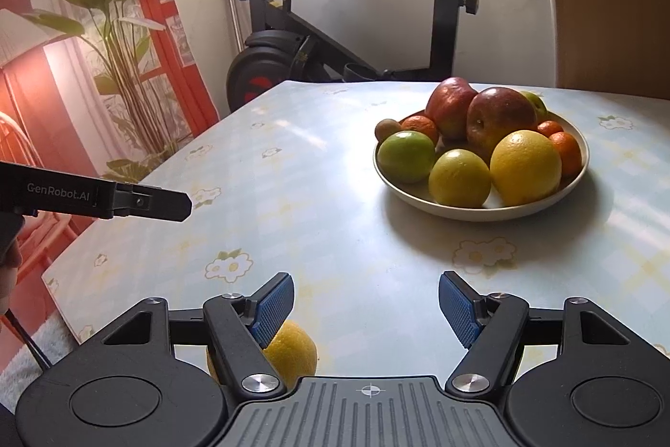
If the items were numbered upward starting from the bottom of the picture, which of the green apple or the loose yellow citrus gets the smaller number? The loose yellow citrus
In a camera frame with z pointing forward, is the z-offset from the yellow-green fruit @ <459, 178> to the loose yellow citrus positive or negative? Negative
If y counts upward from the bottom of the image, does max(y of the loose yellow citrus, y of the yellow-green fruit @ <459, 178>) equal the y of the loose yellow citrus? No
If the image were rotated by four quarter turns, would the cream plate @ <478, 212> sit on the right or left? Right
